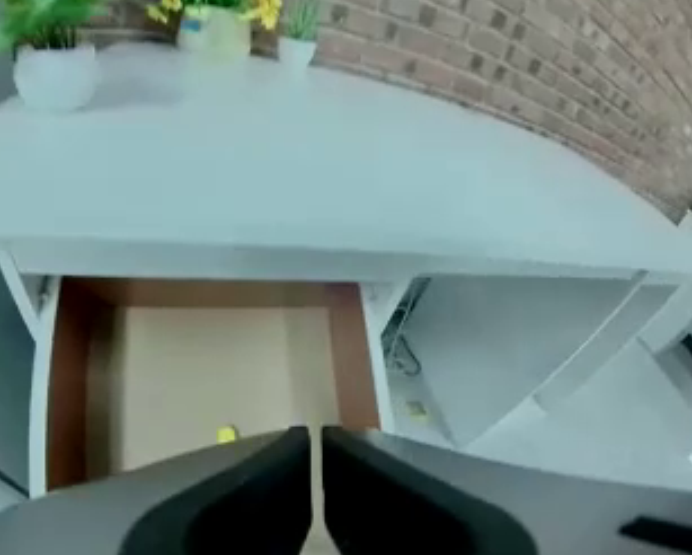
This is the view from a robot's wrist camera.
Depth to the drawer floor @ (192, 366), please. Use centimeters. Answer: Depth: 32.5 cm.
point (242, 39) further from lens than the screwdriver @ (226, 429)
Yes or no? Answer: Yes.
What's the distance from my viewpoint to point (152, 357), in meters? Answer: Close to 0.310 m.
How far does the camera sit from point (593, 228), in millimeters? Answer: Its depth is about 335 mm.
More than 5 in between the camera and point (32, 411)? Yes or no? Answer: Yes.
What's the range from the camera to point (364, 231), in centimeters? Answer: Roughly 17.5 cm.
